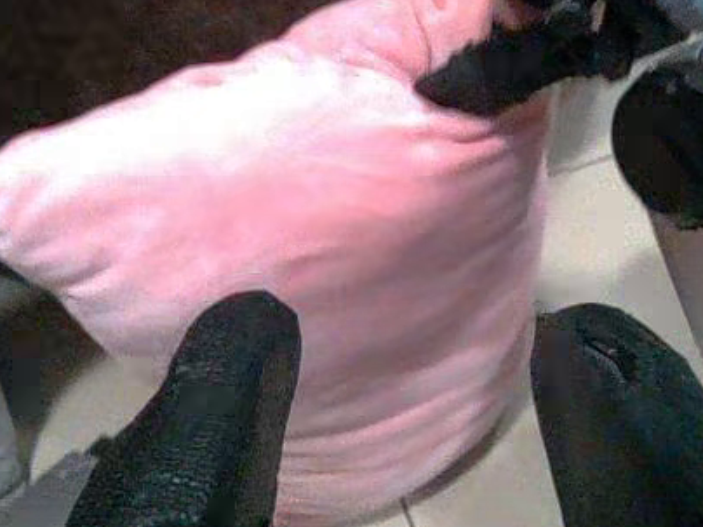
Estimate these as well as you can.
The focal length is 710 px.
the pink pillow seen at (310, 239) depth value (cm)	31
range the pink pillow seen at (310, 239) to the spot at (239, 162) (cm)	5
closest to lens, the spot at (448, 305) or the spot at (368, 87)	spot at (368, 87)
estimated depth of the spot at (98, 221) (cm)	28
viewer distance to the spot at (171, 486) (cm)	6
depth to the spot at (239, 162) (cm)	28
